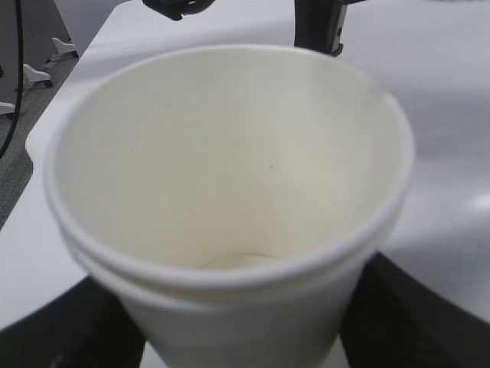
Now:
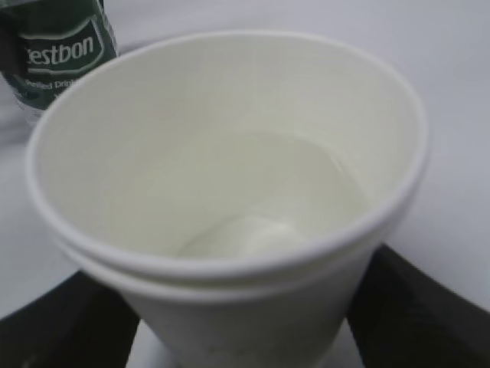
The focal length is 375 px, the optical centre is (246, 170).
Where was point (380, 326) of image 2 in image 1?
on the gripper
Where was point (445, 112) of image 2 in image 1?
out of view
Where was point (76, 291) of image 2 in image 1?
on the gripper
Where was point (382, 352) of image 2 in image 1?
on the gripper
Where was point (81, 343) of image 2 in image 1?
on the gripper
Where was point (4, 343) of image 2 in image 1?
on the gripper
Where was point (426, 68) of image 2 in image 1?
out of view
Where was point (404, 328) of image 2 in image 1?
on the gripper
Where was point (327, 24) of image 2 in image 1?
out of view
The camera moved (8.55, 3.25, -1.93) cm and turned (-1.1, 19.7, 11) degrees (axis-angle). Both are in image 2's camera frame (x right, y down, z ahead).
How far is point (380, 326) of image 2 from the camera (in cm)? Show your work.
Match in image 1: it moves with the camera, so can't triangulate
Estimated depth ≈ 9.2 cm
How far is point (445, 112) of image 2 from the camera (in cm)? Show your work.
Match in image 1: out of view, so can't triangulate
Estimated depth ≈ 22.0 cm
